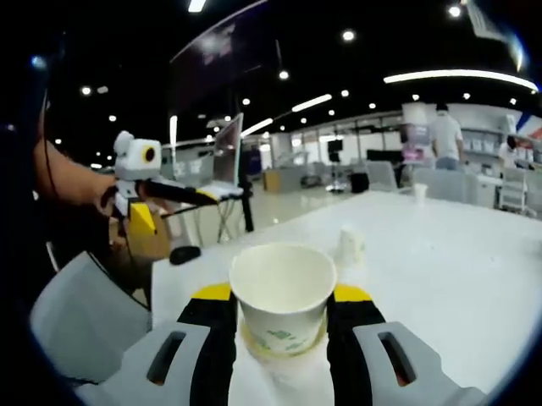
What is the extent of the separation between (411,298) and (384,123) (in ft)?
19.895

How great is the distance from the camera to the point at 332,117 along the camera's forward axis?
5.383 meters

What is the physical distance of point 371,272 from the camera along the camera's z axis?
310 millimetres

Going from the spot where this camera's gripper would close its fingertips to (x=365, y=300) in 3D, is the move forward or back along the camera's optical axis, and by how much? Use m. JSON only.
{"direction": "back", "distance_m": 0.048}

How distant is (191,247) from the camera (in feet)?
1.540

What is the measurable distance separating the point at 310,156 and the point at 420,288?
612.8cm

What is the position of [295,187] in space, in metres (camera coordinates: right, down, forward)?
(0.525, -0.604, 5.762)

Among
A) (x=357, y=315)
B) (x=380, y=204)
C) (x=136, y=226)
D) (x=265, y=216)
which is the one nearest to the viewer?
(x=357, y=315)

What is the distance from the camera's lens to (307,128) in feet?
18.850

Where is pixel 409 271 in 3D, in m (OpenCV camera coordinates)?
(0.266, 0.134, 0.280)

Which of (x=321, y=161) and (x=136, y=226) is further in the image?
(x=321, y=161)

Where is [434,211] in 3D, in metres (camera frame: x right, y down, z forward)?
(0.660, 0.025, 0.557)

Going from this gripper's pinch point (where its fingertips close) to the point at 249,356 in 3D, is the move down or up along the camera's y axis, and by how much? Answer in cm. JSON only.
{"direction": "down", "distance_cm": 13.8}

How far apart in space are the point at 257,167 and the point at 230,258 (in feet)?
19.353

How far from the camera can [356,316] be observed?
0.229 feet

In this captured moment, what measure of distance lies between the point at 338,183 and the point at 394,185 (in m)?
3.697

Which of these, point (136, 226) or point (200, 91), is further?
point (200, 91)

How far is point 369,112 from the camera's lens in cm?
477.2

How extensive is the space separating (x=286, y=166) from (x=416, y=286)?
19.188ft

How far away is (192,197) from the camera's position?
305mm

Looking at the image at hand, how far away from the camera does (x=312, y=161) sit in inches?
237.11

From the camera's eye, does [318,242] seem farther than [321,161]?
No

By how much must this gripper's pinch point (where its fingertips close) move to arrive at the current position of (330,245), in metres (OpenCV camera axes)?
(0.123, 0.050, 0.326)

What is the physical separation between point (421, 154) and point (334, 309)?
313.6 cm

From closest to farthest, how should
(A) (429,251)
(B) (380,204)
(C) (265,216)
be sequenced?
(A) (429,251) < (B) (380,204) < (C) (265,216)

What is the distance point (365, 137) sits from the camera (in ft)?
17.152

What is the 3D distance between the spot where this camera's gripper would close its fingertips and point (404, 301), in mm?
234
